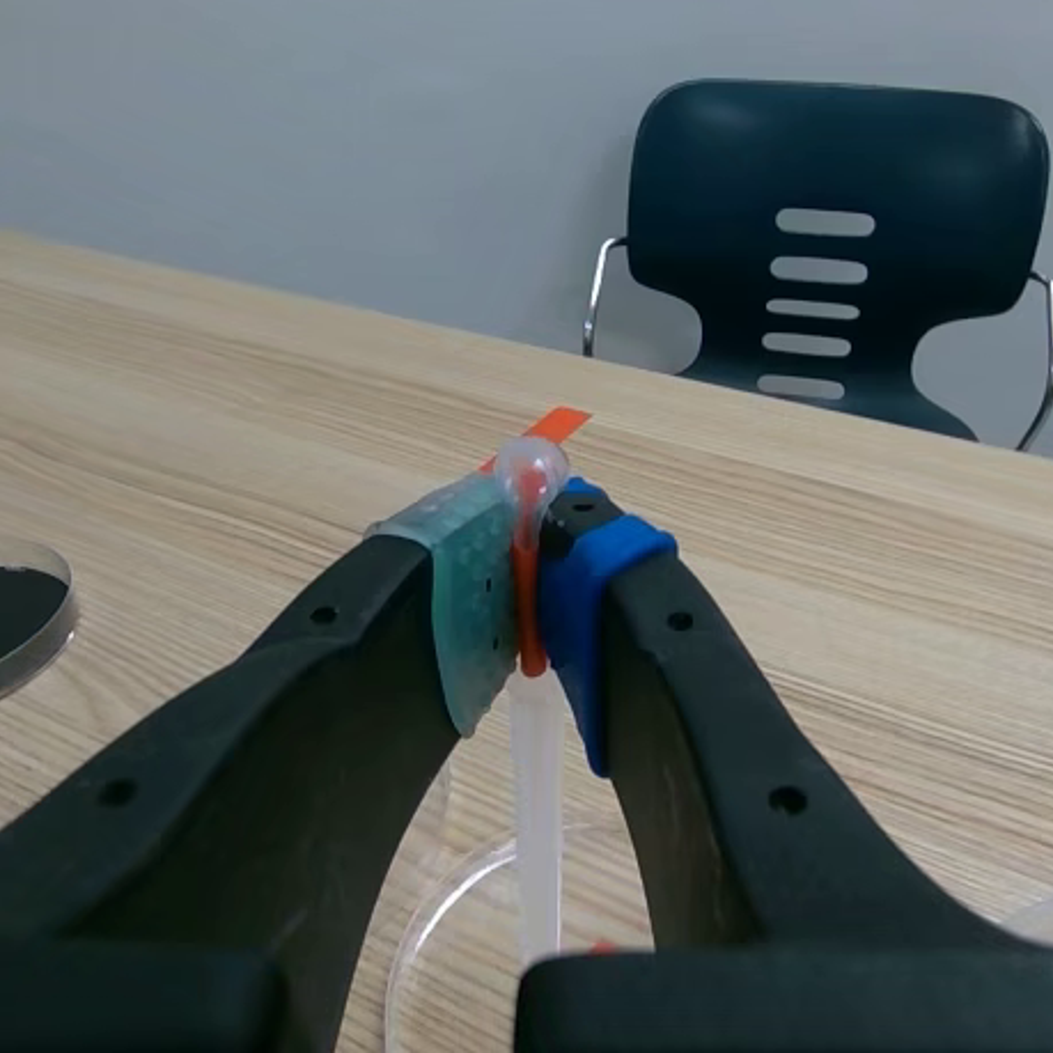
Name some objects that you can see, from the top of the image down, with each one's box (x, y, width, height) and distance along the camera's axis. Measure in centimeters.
- orange strip: [479, 406, 113, 67]; 43.7 cm
- clear petri dish: [383, 821, 269, 232]; 20.6 cm

